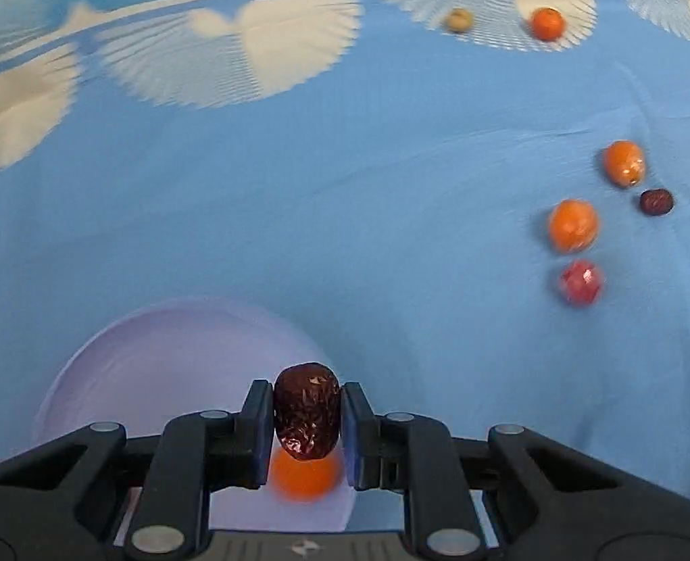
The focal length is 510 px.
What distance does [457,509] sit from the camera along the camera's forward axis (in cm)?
7.0

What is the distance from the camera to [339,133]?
15.80 inches

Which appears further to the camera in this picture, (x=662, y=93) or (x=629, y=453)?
(x=662, y=93)

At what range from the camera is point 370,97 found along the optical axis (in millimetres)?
419

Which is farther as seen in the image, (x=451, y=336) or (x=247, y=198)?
(x=247, y=198)

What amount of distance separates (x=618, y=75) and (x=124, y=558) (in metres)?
0.552

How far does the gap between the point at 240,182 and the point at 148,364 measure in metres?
0.160

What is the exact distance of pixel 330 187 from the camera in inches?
14.87

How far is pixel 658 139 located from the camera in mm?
395

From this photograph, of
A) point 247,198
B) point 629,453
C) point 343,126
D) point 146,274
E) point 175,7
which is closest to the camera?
point 629,453

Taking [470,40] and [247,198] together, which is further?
[470,40]

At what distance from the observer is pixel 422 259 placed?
0.348m

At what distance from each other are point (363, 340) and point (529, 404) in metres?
0.116

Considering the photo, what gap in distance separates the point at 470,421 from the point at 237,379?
14.6 cm

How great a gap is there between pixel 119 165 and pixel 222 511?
29.4 cm

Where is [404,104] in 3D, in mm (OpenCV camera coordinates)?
(53, -152, 415)

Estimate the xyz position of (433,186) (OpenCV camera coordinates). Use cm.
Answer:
(6.8, -7.1, 37.6)

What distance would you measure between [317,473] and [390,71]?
0.350m

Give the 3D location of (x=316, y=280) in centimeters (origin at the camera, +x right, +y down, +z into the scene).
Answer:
(-1.9, 0.0, 34.3)

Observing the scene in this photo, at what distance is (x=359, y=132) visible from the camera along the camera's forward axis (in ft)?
1.317

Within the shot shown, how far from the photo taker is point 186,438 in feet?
0.291

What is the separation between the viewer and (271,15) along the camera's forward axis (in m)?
0.466

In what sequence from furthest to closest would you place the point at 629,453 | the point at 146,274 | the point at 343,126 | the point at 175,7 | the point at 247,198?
the point at 175,7 > the point at 343,126 > the point at 247,198 > the point at 146,274 > the point at 629,453
